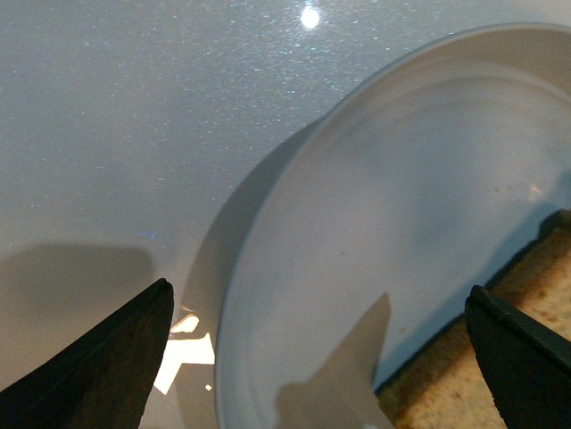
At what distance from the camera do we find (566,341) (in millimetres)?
77

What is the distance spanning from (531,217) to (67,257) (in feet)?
0.55

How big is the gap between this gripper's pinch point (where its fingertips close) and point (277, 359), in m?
0.03

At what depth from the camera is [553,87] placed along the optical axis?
0.412ft

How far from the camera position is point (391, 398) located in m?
0.13

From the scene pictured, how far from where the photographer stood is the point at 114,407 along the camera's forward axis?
0.243ft

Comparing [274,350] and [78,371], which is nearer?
[78,371]

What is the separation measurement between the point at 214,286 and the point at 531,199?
4.91 inches

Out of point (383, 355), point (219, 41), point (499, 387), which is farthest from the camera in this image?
point (383, 355)

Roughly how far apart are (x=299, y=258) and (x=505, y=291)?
8.0cm

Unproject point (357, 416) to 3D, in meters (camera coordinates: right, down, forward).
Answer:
(0.027, 0.073, 0.131)

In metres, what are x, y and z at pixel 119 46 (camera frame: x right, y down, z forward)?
(-0.049, -0.052, 0.105)

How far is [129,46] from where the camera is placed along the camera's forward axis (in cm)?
10.5

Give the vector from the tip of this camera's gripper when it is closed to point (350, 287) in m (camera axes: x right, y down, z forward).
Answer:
(0.014, 0.002, 0.023)

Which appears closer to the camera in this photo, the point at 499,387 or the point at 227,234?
the point at 499,387

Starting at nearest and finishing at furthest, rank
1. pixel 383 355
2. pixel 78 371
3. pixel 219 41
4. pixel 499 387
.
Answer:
pixel 78 371 < pixel 499 387 < pixel 219 41 < pixel 383 355

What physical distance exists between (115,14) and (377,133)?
8.8 centimetres

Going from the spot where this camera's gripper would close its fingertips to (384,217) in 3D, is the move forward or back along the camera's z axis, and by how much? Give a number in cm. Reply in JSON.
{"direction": "forward", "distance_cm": 2.3}

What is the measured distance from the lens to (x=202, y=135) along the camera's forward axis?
4.47 inches

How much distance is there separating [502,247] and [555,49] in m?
0.07

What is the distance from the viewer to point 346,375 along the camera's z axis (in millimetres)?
129

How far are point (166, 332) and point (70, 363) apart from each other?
0.03m

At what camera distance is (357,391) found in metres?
0.13

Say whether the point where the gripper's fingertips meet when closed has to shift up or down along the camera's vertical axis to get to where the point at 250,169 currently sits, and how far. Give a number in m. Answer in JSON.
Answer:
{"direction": "up", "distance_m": 0.038}

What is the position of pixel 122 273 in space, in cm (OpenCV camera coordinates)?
(-5.2, 1.7, 11.4)

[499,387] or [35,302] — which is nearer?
[499,387]

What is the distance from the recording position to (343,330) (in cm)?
12.7
